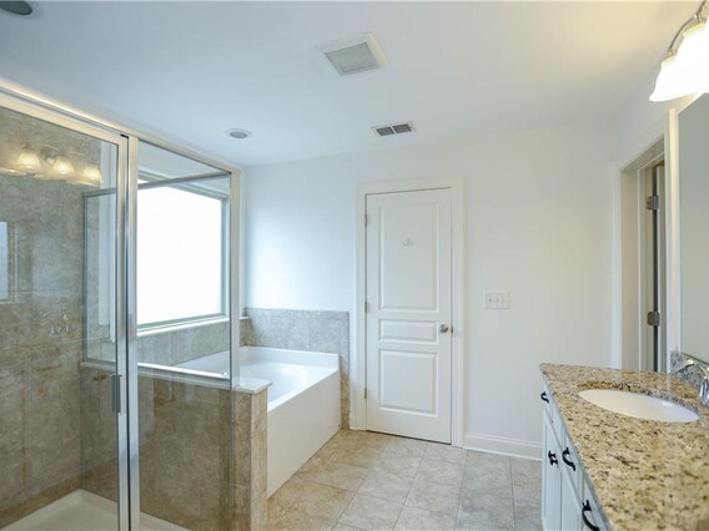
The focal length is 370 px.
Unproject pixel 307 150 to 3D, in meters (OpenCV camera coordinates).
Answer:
(-0.41, -0.99, 3.16)

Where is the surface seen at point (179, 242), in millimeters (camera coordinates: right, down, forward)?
(-1140, -150, 2348)

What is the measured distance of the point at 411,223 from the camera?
10.0 feet

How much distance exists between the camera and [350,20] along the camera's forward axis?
4.98 feet

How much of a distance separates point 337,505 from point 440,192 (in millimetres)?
2291

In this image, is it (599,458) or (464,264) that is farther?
(464,264)

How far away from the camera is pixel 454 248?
2.93 meters

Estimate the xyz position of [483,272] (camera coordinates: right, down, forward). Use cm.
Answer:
(99, 5, 288)

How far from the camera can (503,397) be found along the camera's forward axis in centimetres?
283

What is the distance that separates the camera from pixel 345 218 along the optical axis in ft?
10.7

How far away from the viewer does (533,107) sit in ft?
7.94

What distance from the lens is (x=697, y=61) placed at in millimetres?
1290

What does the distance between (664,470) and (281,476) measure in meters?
2.07

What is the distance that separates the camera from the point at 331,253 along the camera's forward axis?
3304mm

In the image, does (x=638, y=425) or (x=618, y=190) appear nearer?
(x=638, y=425)

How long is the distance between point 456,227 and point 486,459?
1.73 metres

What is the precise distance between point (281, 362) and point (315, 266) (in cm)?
94

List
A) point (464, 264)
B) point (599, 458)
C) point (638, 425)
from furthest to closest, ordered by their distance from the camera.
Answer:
point (464, 264) > point (638, 425) > point (599, 458)

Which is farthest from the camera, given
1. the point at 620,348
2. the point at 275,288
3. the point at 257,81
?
the point at 275,288

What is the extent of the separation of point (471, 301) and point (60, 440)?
8.99 ft

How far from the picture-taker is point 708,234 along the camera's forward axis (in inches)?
60.3

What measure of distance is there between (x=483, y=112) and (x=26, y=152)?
2.57 m

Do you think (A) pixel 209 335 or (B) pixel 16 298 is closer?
(B) pixel 16 298
